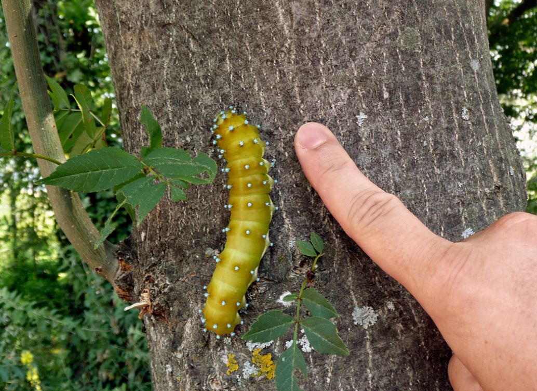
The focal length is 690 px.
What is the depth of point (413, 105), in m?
0.324
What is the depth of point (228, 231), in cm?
31.5
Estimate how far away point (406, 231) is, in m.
0.299
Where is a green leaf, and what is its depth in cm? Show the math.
Location: (95, 170)
Endpoints: (38, 182), (140, 162)
Span in pixels = √((140 - 38)² + (182 - 162)²) = 104 px
Physical span ≈ 4.0 cm
Depth = focal length × physical span / span in pixels = 690 × 4.0 / 104 = 26.5 cm
